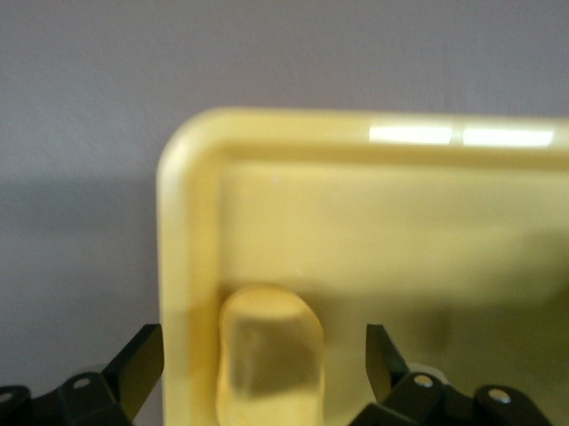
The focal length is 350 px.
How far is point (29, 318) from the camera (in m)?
0.215
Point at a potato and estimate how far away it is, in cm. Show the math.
Location: (269, 355)
Edges: (220, 355), (323, 355)
Span in pixels = 323 − 220 = 103 px
True span ≈ 5.8 cm
Distance = focal length × true span ÷ span in pixels = 350 × 5.8 ÷ 103 = 19.7 cm
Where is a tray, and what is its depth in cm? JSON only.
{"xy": [186, 222], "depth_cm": 18.8}
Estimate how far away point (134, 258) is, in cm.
21.0
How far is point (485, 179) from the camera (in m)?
0.200
